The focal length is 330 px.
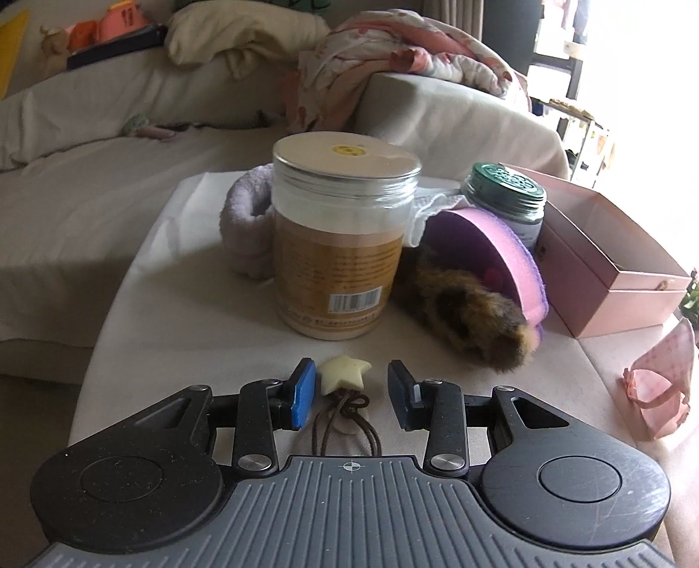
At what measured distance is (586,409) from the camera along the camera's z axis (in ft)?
0.537

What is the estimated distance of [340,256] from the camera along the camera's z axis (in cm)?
15.1

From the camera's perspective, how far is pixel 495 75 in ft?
1.495

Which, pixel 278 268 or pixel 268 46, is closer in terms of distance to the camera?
pixel 278 268

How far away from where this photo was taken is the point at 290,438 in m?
0.140

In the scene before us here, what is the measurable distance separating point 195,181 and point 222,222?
0.596 ft

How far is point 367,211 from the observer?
0.139 meters

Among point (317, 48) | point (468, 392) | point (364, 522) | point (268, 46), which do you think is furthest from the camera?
point (268, 46)

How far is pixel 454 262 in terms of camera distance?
19.1 centimetres

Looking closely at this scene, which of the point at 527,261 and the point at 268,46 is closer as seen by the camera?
the point at 527,261

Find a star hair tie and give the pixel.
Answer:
(345, 379)

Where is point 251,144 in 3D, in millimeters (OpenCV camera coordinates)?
(-215, -311, 636)

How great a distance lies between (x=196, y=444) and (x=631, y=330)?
0.352m

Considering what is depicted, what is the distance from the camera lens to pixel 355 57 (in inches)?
20.66

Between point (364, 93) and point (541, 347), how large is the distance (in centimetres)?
52.6

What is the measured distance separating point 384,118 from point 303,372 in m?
0.321

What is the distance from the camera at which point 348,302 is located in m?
0.171

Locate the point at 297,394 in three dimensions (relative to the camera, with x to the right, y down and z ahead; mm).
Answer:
(-18, 35, 102)
